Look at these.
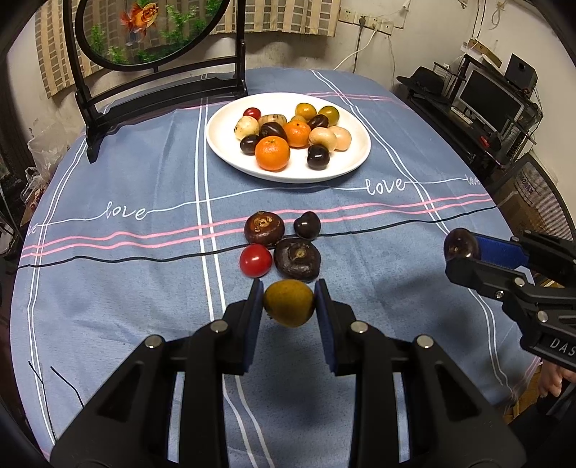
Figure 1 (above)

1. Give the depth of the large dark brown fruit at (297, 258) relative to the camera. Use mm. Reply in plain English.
Along the camera's viewing axis, the large dark brown fruit at (297, 258) is 208 mm out.
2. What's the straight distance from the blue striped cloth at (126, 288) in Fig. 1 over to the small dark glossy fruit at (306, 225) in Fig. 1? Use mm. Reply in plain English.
The distance from the blue striped cloth at (126, 288) in Fig. 1 to the small dark glossy fruit at (306, 225) in Fig. 1 is 210 mm.
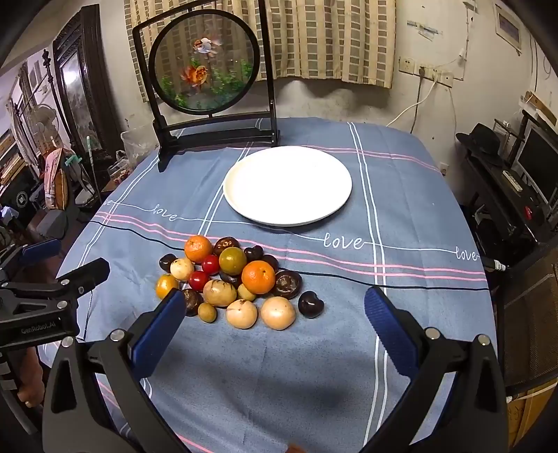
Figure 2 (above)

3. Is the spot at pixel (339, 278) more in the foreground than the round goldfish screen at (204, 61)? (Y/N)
Y
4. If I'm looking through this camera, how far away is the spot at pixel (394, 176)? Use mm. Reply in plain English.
The z-distance from the camera to the spot at pixel (394, 176) is 423 mm.
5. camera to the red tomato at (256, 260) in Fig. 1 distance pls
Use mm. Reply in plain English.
The red tomato at (256, 260) in Fig. 1 is at a depth of 201 mm.
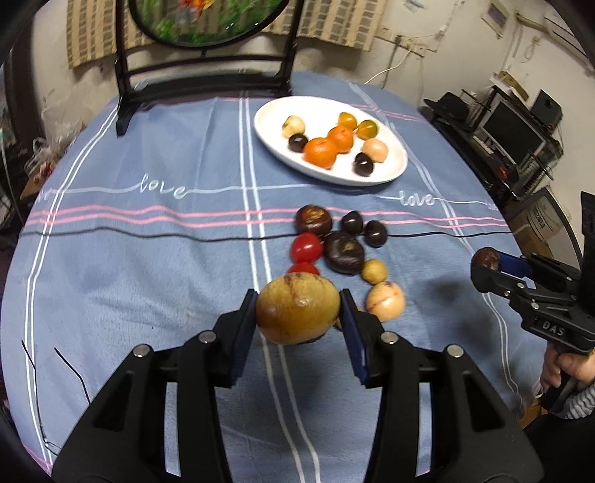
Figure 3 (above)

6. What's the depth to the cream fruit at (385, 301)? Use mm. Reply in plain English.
In camera coordinates, the cream fruit at (385, 301) has a depth of 195 mm.
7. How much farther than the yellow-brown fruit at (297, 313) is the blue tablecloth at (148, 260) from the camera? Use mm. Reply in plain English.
The blue tablecloth at (148, 260) sits deeper in the scene than the yellow-brown fruit at (297, 313), by 94 mm.
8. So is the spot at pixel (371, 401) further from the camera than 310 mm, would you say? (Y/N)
N
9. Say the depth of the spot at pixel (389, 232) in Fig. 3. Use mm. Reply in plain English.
The range from the camera to the spot at pixel (389, 232) in Fig. 3 is 274 mm.
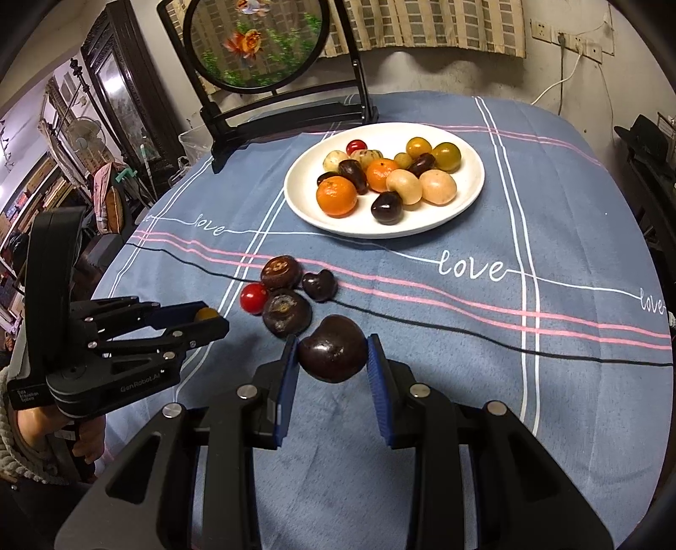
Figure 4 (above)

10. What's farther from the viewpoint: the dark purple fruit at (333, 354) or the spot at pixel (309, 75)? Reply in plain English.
Between the dark purple fruit at (333, 354) and the spot at pixel (309, 75), the one lying at greater depth is the spot at pixel (309, 75).
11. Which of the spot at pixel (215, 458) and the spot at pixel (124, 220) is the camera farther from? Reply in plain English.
Between the spot at pixel (215, 458) and the spot at pixel (124, 220), the one lying at greater depth is the spot at pixel (124, 220).
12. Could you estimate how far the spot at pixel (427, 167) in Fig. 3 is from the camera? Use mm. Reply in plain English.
The range from the camera to the spot at pixel (427, 167) in Fig. 3 is 376 mm.
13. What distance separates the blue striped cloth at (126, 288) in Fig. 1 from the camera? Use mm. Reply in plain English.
The camera's distance to the blue striped cloth at (126, 288) in Fig. 1 comes out to 185 mm.
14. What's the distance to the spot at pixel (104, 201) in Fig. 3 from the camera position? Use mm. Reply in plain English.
The distance between the lens and the spot at pixel (104, 201) in Fig. 3 is 213 mm.
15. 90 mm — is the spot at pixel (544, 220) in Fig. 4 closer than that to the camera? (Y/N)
N
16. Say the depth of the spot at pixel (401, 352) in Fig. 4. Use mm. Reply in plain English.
As far as I can tell, the spot at pixel (401, 352) in Fig. 4 is 198 mm from the camera.
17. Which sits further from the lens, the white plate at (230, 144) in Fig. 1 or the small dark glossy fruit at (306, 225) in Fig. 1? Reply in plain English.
Ranking the small dark glossy fruit at (306, 225) in Fig. 1 and the white plate at (230, 144) in Fig. 1 by depth, the farther comes out as the white plate.
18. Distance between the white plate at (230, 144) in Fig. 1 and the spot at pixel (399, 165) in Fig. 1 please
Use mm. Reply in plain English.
The distance separating the white plate at (230, 144) in Fig. 1 and the spot at pixel (399, 165) in Fig. 1 is roughly 275 mm.
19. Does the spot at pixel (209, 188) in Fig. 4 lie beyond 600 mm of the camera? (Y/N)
N
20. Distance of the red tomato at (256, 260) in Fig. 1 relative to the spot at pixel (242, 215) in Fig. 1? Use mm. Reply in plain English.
The estimated distance from the red tomato at (256, 260) in Fig. 1 to the spot at pixel (242, 215) in Fig. 1 is 72 mm.
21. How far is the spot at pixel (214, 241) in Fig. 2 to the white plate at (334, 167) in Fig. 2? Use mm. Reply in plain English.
Measured in 3D, the distance from the spot at pixel (214, 241) in Fig. 2 to the white plate at (334, 167) in Fig. 2 is 292 mm.
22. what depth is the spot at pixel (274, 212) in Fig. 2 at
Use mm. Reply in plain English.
The distance from the camera to the spot at pixel (274, 212) in Fig. 2 is 392 mm.
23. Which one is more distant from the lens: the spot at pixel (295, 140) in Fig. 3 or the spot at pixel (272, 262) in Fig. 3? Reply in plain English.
Of the two, the spot at pixel (295, 140) in Fig. 3 and the spot at pixel (272, 262) in Fig. 3, the farther is the spot at pixel (295, 140) in Fig. 3.
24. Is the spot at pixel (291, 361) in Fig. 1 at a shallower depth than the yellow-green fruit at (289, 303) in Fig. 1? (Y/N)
N
